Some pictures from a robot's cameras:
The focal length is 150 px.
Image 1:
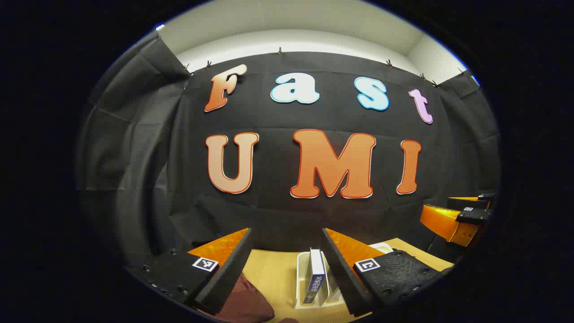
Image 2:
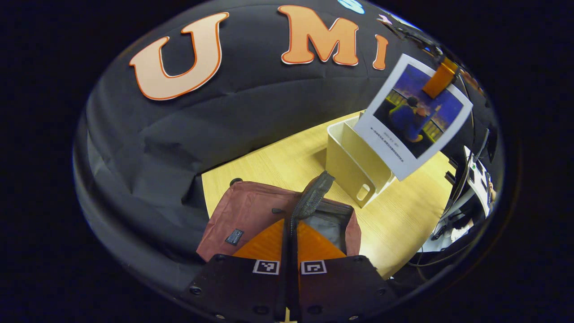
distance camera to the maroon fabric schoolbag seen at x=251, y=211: 35.3 cm
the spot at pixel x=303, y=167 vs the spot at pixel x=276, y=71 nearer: the spot at pixel x=276, y=71
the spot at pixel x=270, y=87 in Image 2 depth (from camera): 42.3 cm
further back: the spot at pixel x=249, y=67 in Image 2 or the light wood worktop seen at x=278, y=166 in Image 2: the light wood worktop seen at x=278, y=166 in Image 2
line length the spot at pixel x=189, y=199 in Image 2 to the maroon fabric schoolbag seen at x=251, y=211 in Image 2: 31.8 cm
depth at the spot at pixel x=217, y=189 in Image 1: 57.2 cm
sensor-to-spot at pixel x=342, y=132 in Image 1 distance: 52.0 cm
